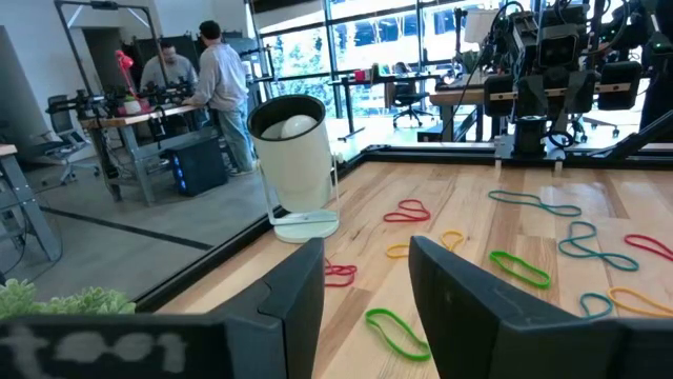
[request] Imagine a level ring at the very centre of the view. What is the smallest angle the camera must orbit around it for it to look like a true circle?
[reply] Around 69 degrees
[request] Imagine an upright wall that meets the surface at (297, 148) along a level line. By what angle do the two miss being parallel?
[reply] Around 29 degrees
